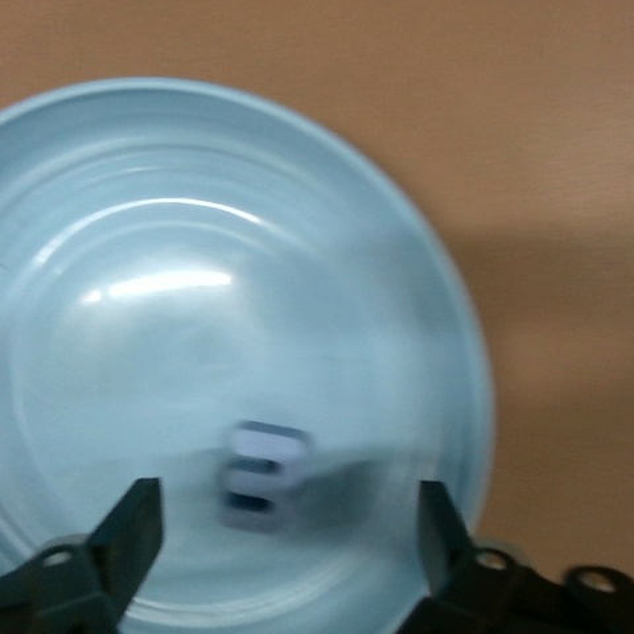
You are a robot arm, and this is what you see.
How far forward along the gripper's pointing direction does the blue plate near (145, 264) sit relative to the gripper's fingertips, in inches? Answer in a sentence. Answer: Depth-wise, along the approach, the blue plate near (145, 264) lies in front of the fingers by 0.5 in.
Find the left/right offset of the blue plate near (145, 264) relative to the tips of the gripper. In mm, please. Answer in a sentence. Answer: Compared with the fingertips, the blue plate near (145, 264) sits off to the side by 48 mm left.
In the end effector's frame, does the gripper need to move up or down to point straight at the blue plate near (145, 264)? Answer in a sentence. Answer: In the end effector's frame, the vertical direction toward the blue plate near (145, 264) is up.
